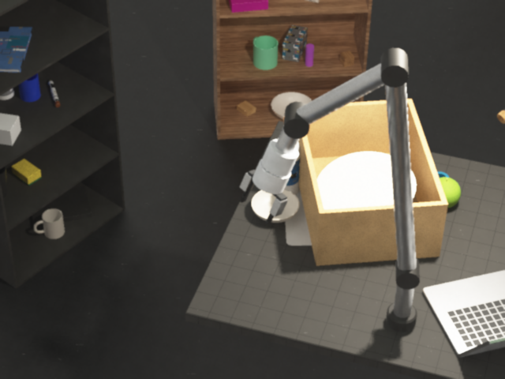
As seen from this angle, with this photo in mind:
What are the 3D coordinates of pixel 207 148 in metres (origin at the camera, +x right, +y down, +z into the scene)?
(-0.172, -0.154, 4.659)

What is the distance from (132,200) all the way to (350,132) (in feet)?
4.783

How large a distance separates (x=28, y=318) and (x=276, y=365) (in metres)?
0.828

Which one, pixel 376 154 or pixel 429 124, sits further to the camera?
pixel 429 124

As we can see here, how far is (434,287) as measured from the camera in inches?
112.31

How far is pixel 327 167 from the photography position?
3.077 metres

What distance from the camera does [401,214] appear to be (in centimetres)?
254.3

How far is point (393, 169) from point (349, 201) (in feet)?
1.761

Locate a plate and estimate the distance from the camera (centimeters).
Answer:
(358, 181), 304.8 centimeters

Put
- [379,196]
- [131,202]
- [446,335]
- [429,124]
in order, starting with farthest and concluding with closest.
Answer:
[429,124]
[131,202]
[379,196]
[446,335]

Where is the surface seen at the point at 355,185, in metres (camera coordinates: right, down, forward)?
(0.255, -0.009, 3.038)

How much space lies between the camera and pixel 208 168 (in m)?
4.574

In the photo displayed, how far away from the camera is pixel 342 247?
9.472 ft

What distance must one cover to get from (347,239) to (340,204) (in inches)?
5.90

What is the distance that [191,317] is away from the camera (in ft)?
9.205

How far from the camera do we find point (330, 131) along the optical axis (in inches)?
124.16

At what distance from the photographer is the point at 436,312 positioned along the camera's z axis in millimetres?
2795

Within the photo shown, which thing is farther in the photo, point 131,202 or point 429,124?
point 429,124
